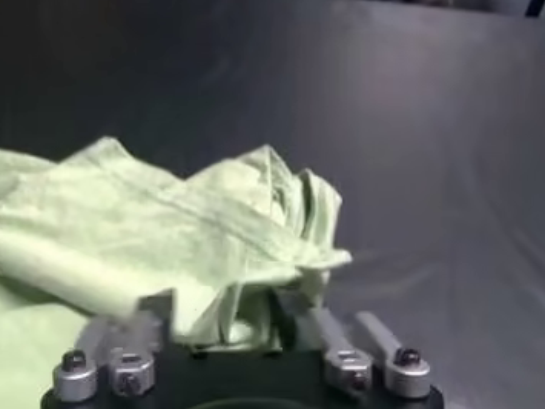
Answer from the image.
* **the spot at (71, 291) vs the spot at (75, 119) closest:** The spot at (71, 291)
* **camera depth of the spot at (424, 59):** 47.6 centimeters
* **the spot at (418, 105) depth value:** 42.2 centimeters
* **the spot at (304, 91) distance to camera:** 42.3 centimeters
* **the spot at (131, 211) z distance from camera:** 27.4 centimeters
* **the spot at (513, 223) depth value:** 33.4 centimeters
